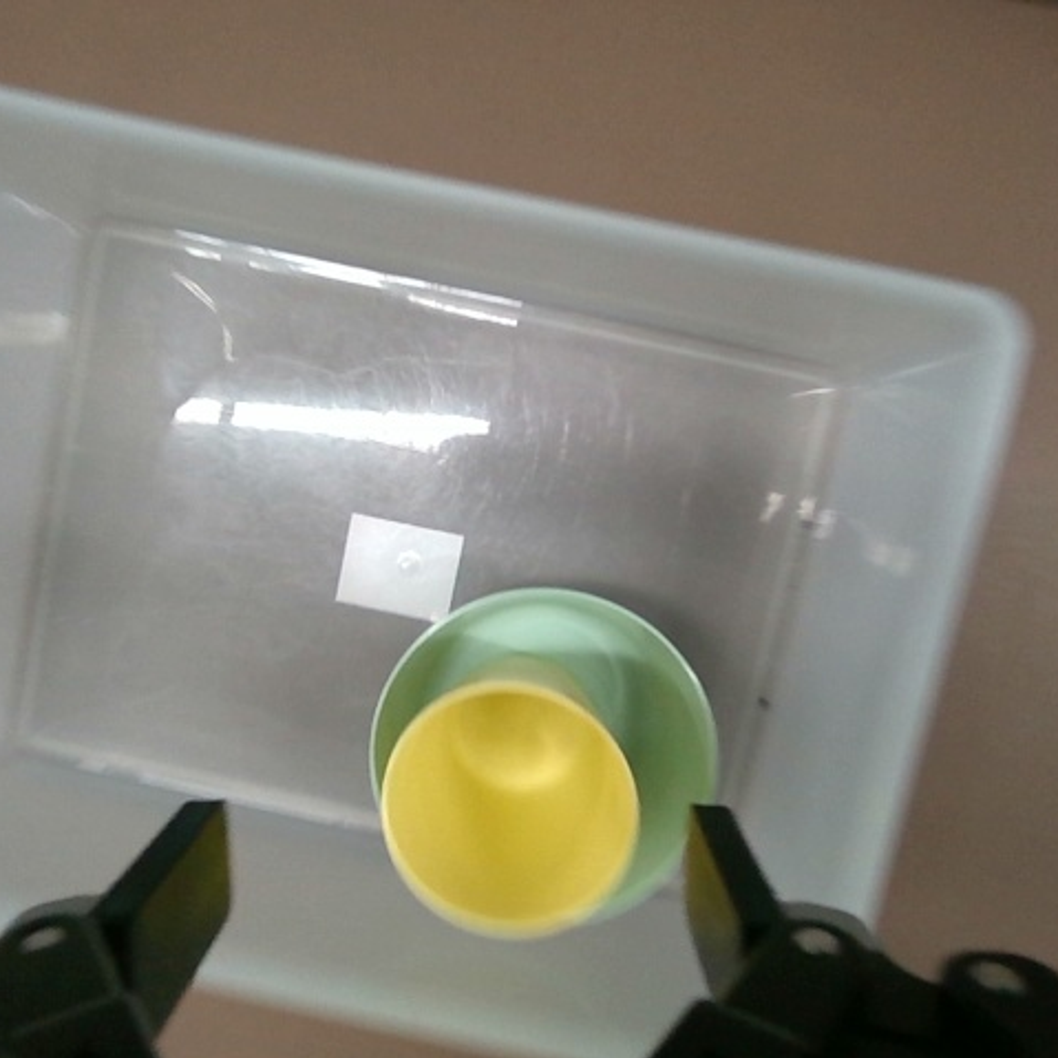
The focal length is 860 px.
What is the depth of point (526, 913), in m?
0.258
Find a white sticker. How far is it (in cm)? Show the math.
Pixel: (398, 564)
Edge pixels: (343, 557), (456, 580)
Apparent span = √((456 - 343)² + (580 - 557)²) = 115 px
True span ≈ 4.6 cm
Depth = focal length · true span / apparent span = 860 · 4.6 / 115 = 34.4 cm
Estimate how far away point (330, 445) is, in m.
0.339
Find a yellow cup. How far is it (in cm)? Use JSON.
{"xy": [511, 811], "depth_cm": 31.5}
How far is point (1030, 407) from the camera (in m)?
0.329
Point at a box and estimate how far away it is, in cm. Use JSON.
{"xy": [191, 409], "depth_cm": 33.9}
